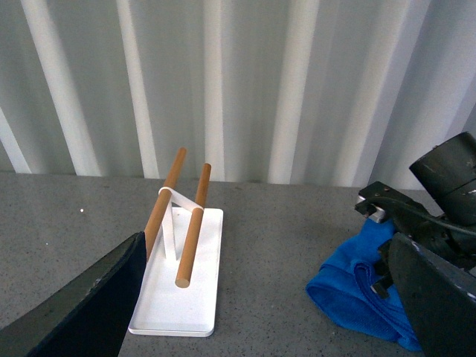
What depth does the camera see the bright royal-blue fuzzy cloth towel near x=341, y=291 at? Tell me briefly.
Looks like 36.1cm.
Determine the lateral and vertical displacement of the end effector required to align it with the bright royal-blue fuzzy cloth towel in the tool frame. Tell me briefly.
Correction is 11.7cm to the right and 22.6cm down.
